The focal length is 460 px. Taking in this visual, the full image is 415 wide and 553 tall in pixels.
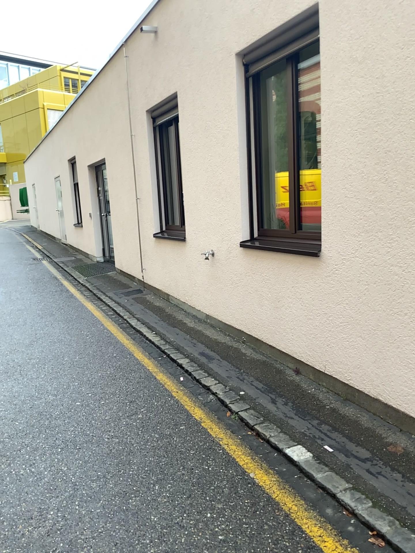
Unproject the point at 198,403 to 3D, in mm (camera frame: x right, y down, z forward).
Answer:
(-58, 1006, 3457)

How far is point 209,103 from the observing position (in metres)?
4.63

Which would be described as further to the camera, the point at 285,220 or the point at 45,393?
the point at 285,220

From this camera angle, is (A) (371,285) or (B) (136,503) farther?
(A) (371,285)

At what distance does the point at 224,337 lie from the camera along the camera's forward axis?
477 cm

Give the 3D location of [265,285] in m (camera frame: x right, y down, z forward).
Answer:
(0.53, 0.13, 4.13)

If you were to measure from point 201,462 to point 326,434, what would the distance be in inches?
32.1

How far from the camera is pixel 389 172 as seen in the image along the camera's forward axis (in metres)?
2.71

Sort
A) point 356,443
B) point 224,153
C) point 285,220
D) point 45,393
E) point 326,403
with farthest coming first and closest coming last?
point 224,153, point 285,220, point 45,393, point 326,403, point 356,443

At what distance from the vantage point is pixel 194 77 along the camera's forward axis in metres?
4.81

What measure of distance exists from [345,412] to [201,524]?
1368 millimetres

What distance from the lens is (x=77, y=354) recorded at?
4.52 m

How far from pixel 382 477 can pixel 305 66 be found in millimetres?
2884

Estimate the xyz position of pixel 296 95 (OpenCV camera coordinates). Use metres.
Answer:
(0.72, -1.41, 3.69)

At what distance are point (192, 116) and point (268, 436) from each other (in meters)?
3.41

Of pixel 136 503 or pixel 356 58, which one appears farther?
pixel 356 58

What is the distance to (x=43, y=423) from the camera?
316cm

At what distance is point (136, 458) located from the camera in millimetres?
2746

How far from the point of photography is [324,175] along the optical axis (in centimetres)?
322

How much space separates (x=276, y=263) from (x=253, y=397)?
1157 millimetres

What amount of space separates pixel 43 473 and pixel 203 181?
330cm

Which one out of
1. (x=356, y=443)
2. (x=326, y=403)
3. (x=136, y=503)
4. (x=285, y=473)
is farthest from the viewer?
(x=326, y=403)

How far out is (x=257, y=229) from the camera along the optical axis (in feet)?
14.2
